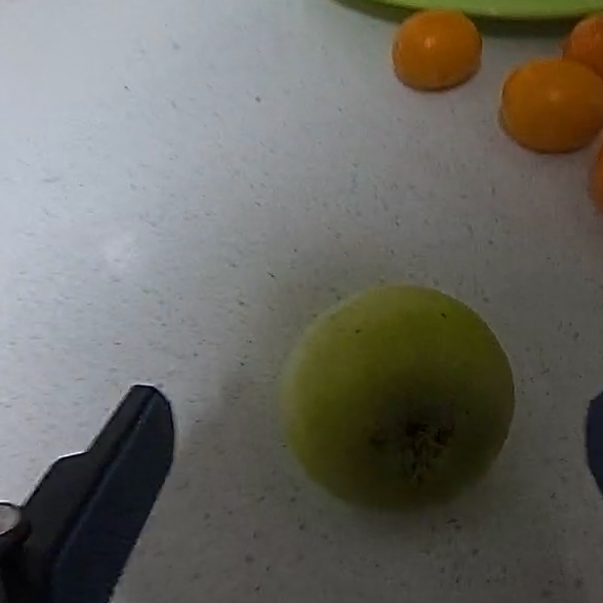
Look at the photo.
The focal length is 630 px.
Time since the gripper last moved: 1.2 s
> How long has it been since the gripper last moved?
1.2 seconds
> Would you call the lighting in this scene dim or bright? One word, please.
Dim
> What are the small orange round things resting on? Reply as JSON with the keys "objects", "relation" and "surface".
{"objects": "small orange round things", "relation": "on", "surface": "white speckled surface"}
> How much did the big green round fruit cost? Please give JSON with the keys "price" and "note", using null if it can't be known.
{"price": null, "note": "The photo can't show what the fruit cost."}
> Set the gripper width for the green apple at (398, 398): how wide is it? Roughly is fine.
46 mm
